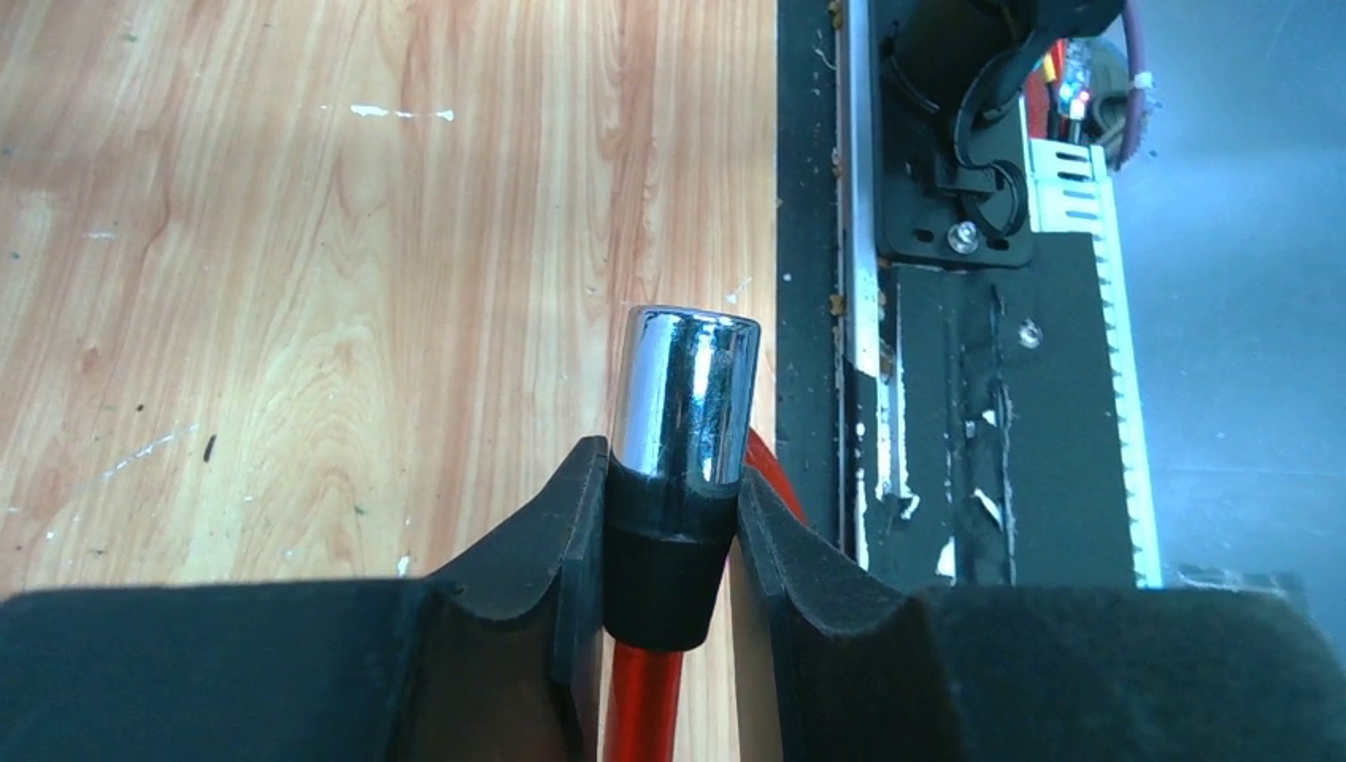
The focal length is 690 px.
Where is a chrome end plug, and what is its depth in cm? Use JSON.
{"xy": [684, 389], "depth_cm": 11.4}
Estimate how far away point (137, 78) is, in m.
0.282
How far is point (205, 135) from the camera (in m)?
0.279
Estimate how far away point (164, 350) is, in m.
0.255
